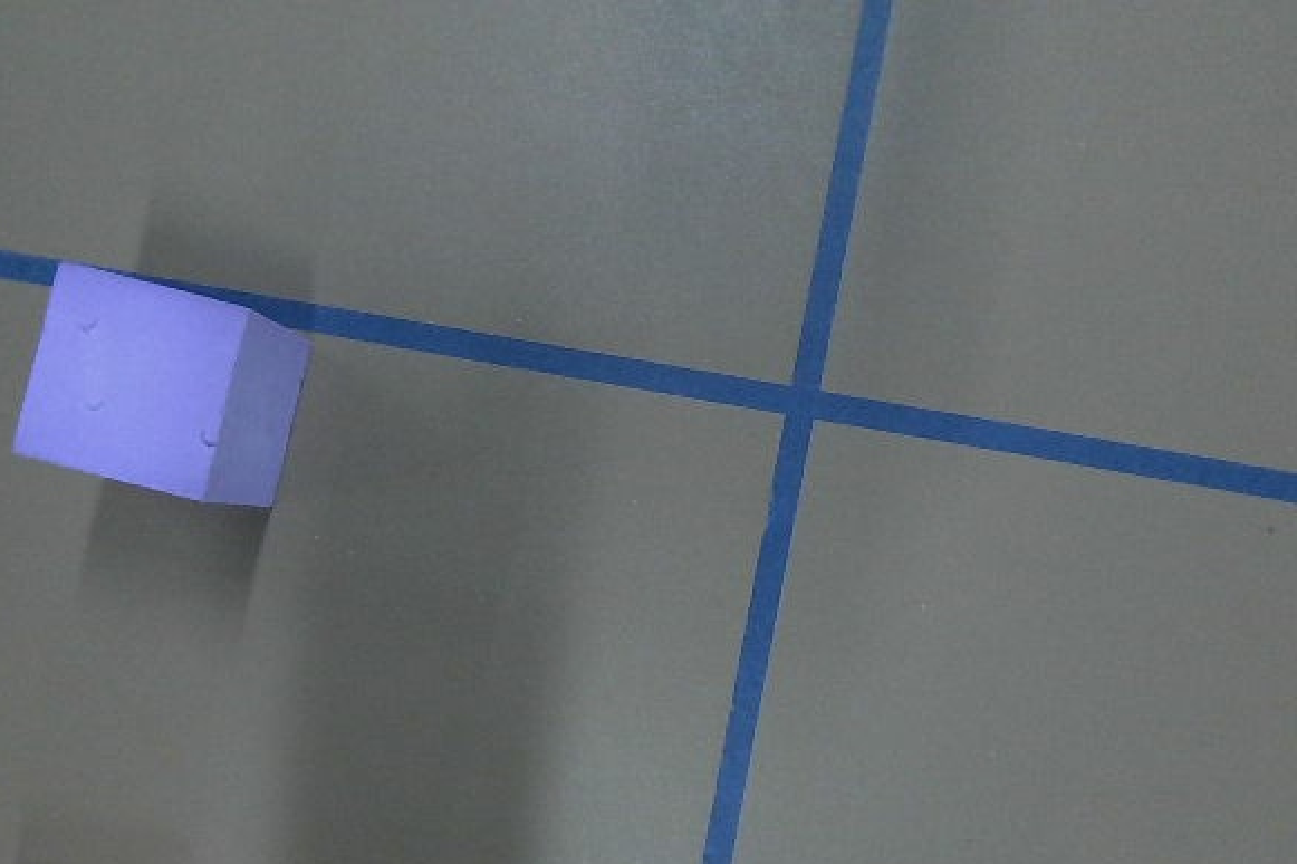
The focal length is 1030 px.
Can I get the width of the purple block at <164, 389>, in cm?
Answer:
7.9
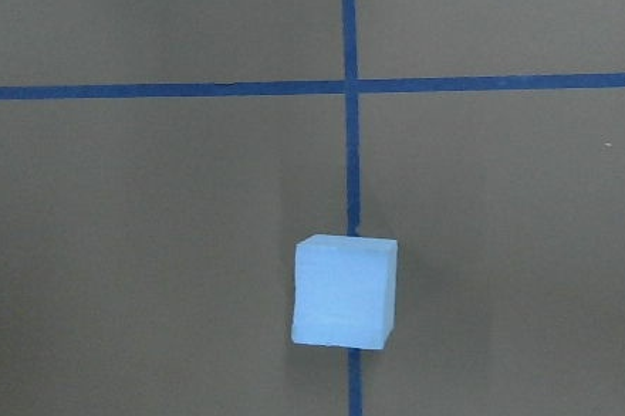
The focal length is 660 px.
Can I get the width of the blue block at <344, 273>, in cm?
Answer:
6.2
